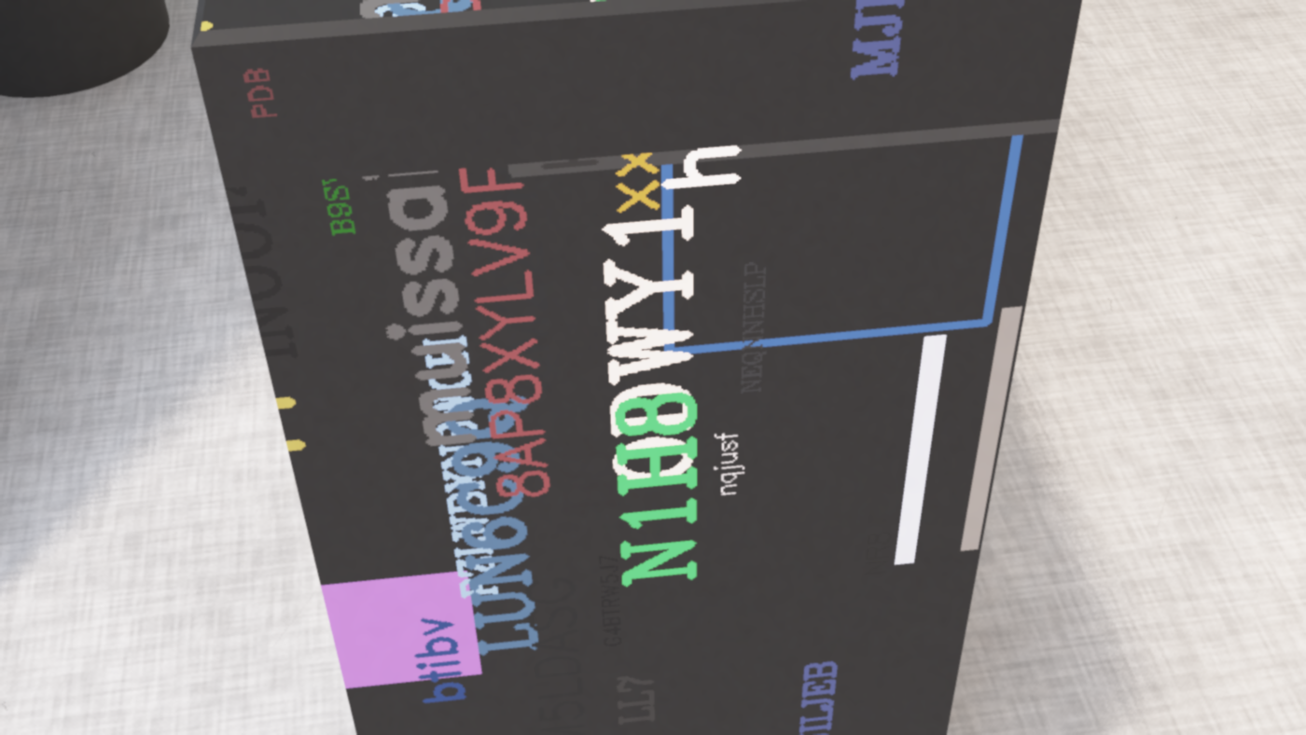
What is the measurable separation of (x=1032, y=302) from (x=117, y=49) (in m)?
0.249

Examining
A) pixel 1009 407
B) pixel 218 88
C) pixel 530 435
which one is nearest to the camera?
pixel 218 88

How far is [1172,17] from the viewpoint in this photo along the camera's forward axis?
1.504ft

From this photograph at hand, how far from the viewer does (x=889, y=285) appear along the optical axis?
0.463 ft

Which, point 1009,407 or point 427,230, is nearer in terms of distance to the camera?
point 427,230

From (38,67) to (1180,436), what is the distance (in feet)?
0.985

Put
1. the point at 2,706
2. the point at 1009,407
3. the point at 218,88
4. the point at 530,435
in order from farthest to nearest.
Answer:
1. the point at 1009,407
2. the point at 2,706
3. the point at 530,435
4. the point at 218,88

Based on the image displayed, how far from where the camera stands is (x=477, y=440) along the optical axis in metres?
0.148

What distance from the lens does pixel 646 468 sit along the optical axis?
15.3cm

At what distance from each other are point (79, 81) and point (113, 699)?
8.04 inches

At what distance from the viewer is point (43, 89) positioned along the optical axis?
0.436 m

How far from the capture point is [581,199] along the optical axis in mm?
131

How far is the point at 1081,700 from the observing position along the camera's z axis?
293 mm

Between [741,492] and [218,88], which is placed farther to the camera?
[741,492]

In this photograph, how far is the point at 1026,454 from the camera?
33.7 cm

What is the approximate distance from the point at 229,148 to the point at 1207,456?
25.9 cm

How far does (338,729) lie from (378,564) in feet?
0.471

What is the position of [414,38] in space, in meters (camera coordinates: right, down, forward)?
(-0.017, -0.024, 0.119)

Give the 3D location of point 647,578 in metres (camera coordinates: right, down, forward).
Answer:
(-0.001, 0.021, 0.164)

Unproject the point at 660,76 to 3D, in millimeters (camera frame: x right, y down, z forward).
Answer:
(1, -22, 124)

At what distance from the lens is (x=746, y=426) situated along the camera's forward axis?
15.1 centimetres

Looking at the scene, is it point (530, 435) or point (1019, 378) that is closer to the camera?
point (530, 435)

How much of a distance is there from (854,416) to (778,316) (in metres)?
0.015
